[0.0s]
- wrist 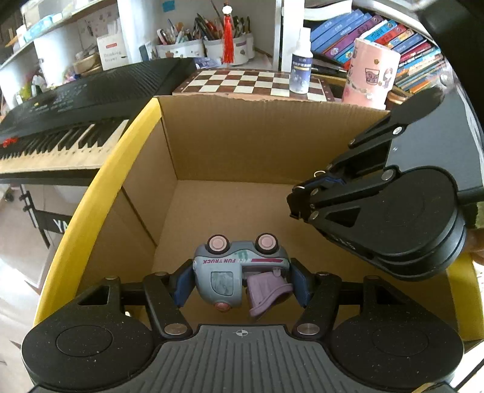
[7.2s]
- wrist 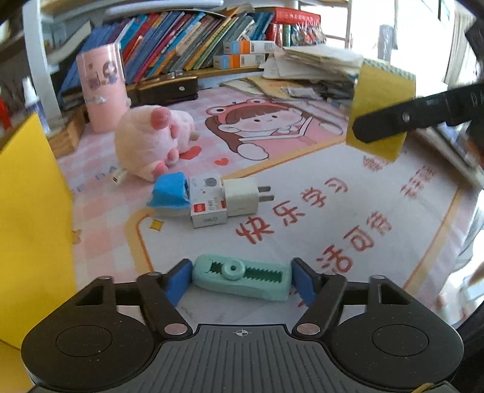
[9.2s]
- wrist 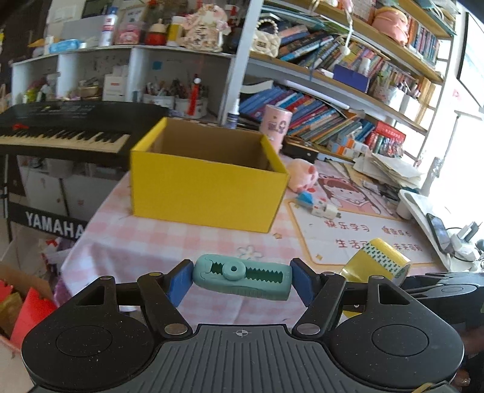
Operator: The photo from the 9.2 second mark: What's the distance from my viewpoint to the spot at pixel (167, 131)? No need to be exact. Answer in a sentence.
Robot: I'd estimate 47 centimetres.
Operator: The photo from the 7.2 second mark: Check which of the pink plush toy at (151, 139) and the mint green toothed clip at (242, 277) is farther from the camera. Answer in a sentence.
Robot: I'd go with the pink plush toy.
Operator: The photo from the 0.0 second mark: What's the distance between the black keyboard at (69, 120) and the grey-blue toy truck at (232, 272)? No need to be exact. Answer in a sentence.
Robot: That's roughly 51 centimetres.
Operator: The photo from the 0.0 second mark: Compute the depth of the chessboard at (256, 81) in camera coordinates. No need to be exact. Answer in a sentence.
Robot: It's roughly 37 centimetres from the lens.
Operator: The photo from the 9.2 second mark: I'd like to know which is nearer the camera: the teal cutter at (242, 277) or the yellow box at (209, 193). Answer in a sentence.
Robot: The teal cutter is closer.
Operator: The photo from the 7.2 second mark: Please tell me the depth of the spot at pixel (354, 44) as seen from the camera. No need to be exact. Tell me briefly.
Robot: Depth: 58 centimetres.
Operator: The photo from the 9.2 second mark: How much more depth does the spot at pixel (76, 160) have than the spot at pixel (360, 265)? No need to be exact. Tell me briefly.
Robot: About 31 centimetres further away.
